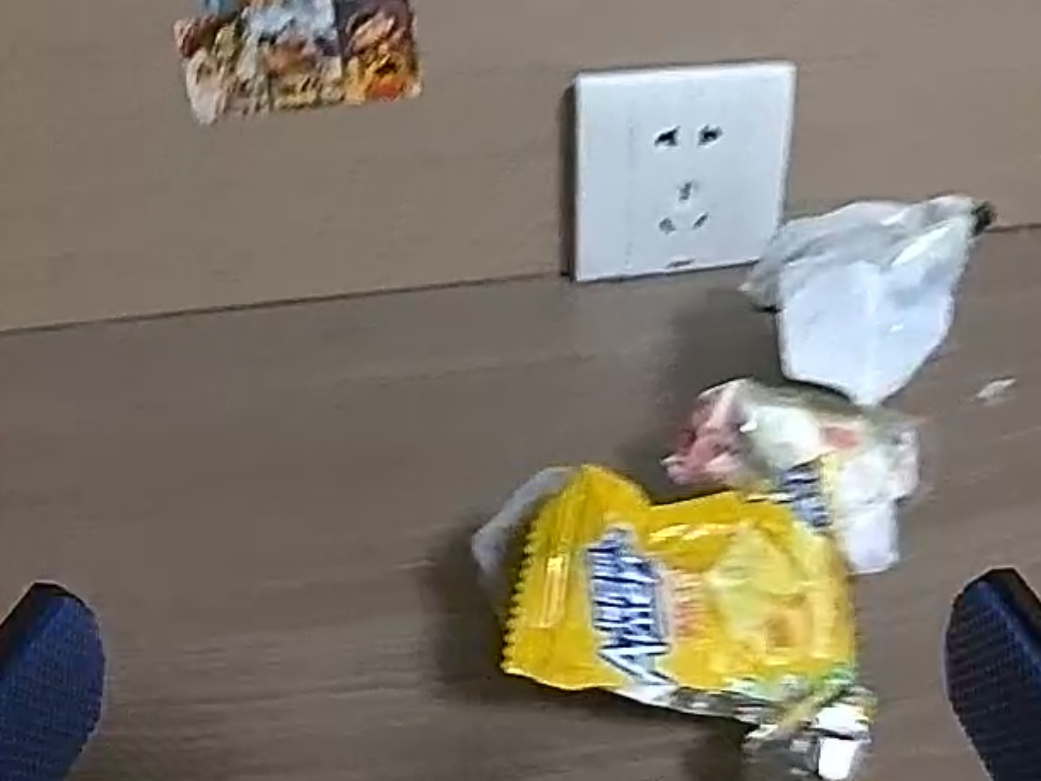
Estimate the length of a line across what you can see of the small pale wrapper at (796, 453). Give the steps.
Actual span: about 6.4 cm
Edges: (697, 402), (901, 507)
Span in the image = sqrt((901 - 697)^2 + (507 - 402)^2) = 229 px
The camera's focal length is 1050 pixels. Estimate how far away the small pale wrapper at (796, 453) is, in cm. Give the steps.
Depth = focal length * actual span / span in the image = 1050 * 6.4 / 229 = 29.3 cm
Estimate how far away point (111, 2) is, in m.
0.34
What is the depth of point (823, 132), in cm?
40.8
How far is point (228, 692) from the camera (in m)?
0.26
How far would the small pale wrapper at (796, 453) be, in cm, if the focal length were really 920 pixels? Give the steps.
Depth = focal length * actual span / span in the image = 920 * 6.4 / 229 = 25.7 cm
